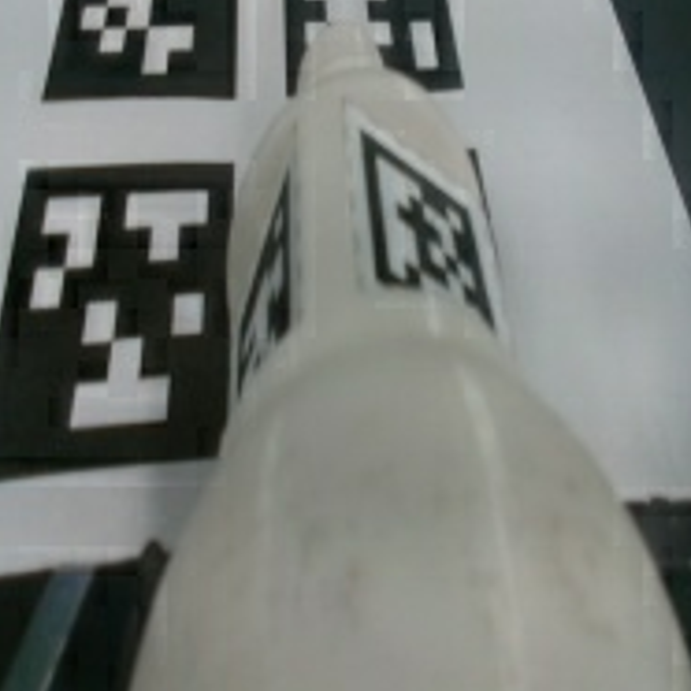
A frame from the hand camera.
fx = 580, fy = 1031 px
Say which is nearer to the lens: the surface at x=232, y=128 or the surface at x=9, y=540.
the surface at x=9, y=540

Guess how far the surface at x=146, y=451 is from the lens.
roughly 11.4 centimetres

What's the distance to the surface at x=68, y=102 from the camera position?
roughly 15.1 centimetres

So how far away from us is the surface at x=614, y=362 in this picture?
roughly 12.7 centimetres

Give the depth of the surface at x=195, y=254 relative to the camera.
roughly 13.3 centimetres

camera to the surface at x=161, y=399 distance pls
roughly 11.9 centimetres

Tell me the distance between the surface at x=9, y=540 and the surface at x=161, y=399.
roughly 3.0 centimetres

